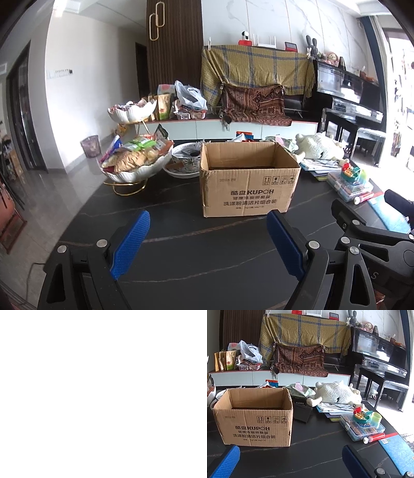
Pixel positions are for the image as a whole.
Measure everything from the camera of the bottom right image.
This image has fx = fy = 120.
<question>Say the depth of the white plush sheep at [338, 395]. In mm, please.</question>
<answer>630</answer>
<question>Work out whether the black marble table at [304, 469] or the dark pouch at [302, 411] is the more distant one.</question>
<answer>dark pouch</answer>
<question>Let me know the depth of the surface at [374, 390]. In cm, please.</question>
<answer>208.7</answer>
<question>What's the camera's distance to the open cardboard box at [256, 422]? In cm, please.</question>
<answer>30.7</answer>
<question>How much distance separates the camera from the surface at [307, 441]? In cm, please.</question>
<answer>42.4</answer>
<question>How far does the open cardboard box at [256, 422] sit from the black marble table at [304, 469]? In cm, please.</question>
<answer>19.8</answer>
